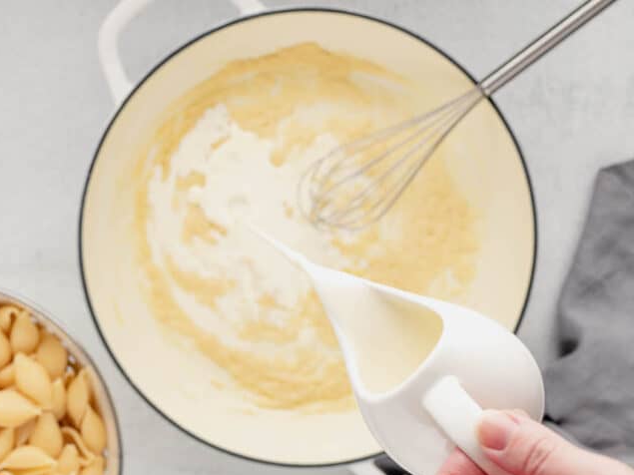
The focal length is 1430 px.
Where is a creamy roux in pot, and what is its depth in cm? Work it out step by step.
Position in the image: (257, 188)
Opposite edges: (248, 397), (317, 47)
Span in the image = √((317 − 248)² + (397 − 47)²) = 357 px
Actual span ≈ 21.1 cm
Distance from the camera = focal length × actual span / span in the image = 1430 × 21.1 / 357 = 84.5 cm
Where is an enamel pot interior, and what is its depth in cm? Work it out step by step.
Position in the image: (192, 372)
Opposite edges: (116, 360), (471, 85)
Span in the image = √((471 − 116)² + (360 − 85)²) = 449 px
Actual span ≈ 26.0 cm
Distance from the camera = focal length × actual span / span in the image = 1430 × 26.0 / 449 = 82.8 cm
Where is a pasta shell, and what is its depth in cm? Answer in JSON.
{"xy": [7, 408], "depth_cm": 77.3}
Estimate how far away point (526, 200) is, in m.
0.808
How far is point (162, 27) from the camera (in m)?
0.841
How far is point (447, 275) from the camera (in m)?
0.856
